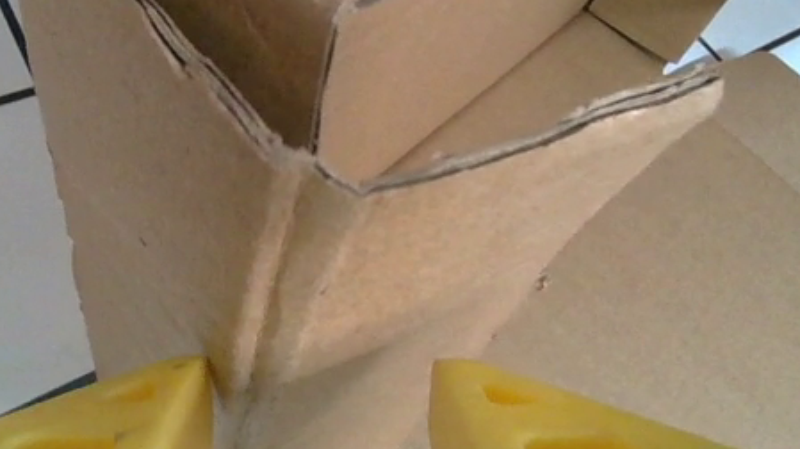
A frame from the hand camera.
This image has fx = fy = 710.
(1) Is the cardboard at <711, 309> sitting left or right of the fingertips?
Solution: Right!
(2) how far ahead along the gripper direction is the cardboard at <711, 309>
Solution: Approximately 14.1 cm.
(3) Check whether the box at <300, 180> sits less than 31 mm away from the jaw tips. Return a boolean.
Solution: False
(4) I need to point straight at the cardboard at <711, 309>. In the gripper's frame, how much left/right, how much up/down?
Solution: Right: 15.1 cm, down: 10.5 cm.
